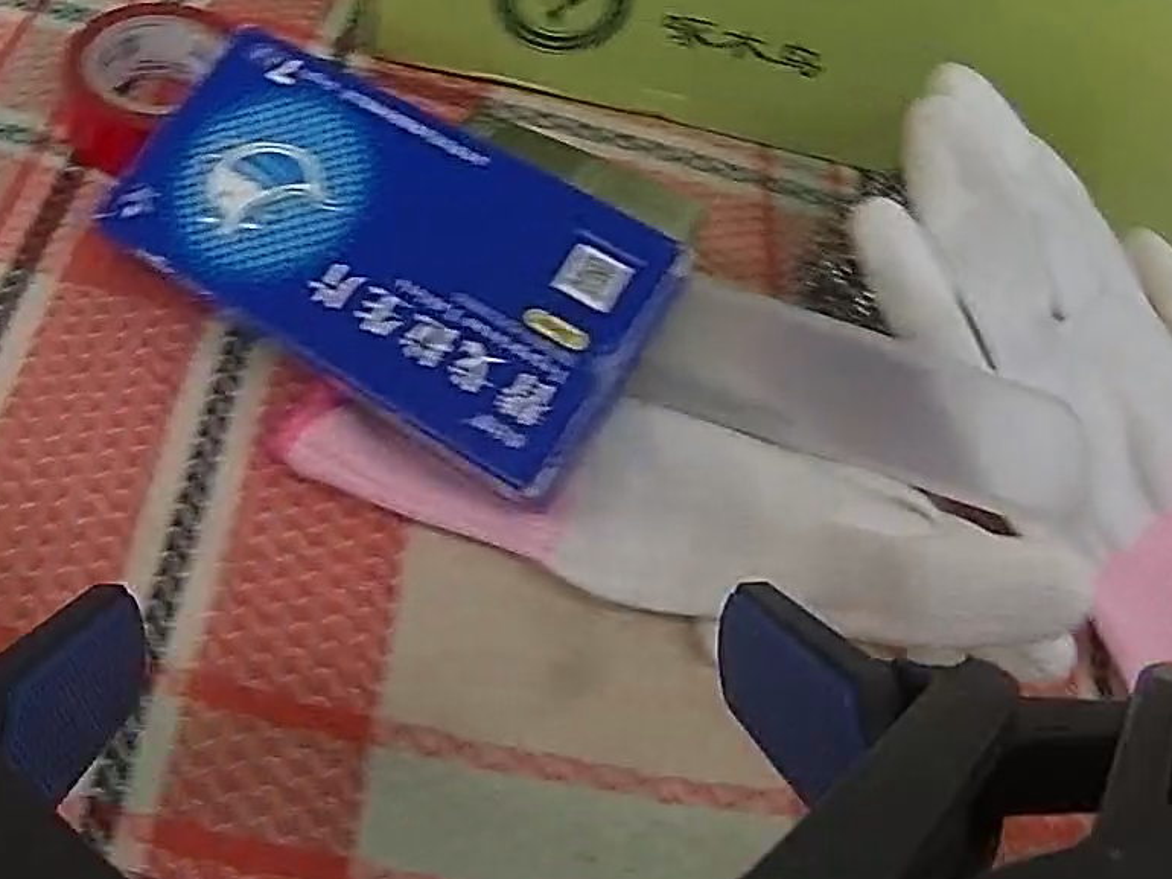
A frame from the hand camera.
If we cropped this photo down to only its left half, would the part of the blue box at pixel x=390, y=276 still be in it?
yes
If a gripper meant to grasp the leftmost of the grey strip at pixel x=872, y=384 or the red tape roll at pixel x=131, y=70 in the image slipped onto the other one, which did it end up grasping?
the grey strip
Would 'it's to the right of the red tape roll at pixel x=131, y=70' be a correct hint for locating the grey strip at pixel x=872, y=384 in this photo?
yes
